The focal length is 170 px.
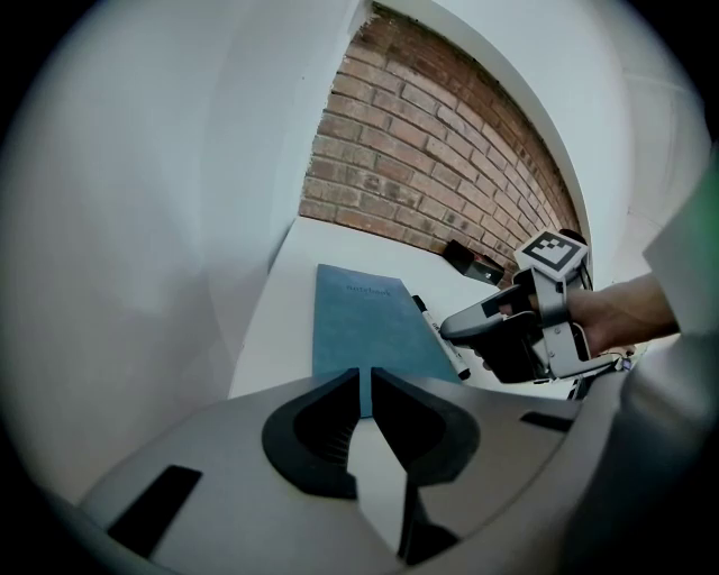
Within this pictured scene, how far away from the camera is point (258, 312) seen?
6.32 inches

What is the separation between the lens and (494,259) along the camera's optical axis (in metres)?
0.735

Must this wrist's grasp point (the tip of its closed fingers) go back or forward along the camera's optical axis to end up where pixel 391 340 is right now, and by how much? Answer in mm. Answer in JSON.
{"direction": "forward", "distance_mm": 69}

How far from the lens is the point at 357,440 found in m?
0.098

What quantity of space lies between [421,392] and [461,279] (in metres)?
0.518

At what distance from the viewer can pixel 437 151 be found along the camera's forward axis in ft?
1.368

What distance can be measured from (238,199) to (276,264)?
136 millimetres

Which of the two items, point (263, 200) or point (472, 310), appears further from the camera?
point (263, 200)

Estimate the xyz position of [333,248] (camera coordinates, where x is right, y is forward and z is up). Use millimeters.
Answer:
(-61, 347, 75)

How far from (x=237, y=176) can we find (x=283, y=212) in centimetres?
14.1

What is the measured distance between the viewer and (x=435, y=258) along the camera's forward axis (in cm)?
57.1

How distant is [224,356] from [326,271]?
495 millimetres

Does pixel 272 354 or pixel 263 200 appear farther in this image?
pixel 263 200

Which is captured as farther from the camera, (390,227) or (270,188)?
(390,227)

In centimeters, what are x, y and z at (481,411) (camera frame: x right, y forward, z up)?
(4.5, 4.8, -4.8)

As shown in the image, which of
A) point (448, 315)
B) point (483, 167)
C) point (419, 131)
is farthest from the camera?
point (483, 167)

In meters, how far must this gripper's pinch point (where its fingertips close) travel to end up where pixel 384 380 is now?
0.023

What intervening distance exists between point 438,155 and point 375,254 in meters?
0.386

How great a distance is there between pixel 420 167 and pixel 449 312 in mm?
435

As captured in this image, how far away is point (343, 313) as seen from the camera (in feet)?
0.624

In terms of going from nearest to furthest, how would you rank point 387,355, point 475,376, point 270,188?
point 387,355, point 475,376, point 270,188

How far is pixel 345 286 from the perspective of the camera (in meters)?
0.233

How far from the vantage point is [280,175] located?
256mm

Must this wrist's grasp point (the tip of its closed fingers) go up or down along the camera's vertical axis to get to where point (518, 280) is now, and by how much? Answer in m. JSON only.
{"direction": "up", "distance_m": 0.058}

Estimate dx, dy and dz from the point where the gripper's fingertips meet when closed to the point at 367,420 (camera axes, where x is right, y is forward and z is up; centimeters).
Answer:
(-0.3, 0.2, -5.3)

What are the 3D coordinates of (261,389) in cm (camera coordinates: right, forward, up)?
(-7.6, 10.6, -7.9)

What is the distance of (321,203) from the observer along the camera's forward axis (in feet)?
1.497
